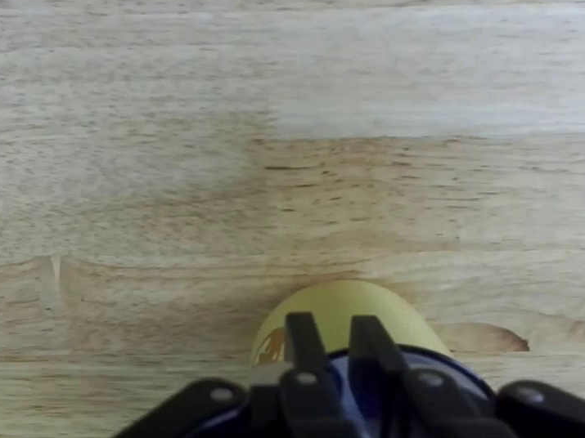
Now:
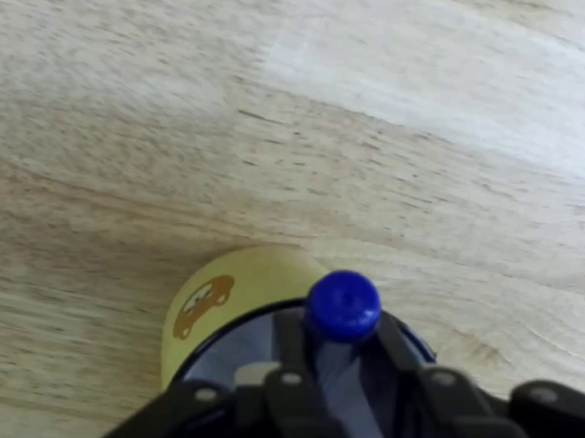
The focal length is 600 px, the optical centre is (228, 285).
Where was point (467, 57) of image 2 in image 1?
[479, 53]
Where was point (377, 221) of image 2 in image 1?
[427, 230]
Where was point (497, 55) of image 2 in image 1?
[512, 41]
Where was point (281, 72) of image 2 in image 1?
[295, 123]
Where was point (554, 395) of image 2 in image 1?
on the gripper
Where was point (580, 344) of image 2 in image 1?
out of view
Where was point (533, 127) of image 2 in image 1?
[573, 97]
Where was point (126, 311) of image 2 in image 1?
[214, 361]
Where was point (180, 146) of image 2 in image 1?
[222, 212]
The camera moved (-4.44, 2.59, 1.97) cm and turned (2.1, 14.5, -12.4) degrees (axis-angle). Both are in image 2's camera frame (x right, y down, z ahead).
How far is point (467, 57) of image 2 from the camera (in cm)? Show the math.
In image 1: (479, 53)
Lens distortion: small
Corrected for the turn = (479, 53) rotated by (-2.1, -14.5, 12.4) degrees = (350, 133)
Disparity in x = 350 - 467 = -117 px
Pixels from centre = 350 - 228 = 122 px
Depth = (focal length * move right - pixels from centre * move ahead) / disparity = (600 * (-4.44) - 122 * 1.97) / (-117) = (-2664 - 240.34) / (-117) = -2904.34 / (-117) = 24.8 cm
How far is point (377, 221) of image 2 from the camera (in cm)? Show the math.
In image 1: (427, 230)
Lens distortion: small
Corrected for the turn = (427, 230) rotated by (-2.1, -14.5, 12.4) degrees = (274, 280)
Disparity in x = 274 - 377 = -103 px
Pixels from centre = 274 - 228 = 46 px
Depth = (focal length * move right - pixels from centre * move ahead) / disparity = (600 * (-4.44) - 46 * 1.97) / (-103) = (-2664 - 90.62) / (-103) = -2754.62 / (-103) = 26.7 cm
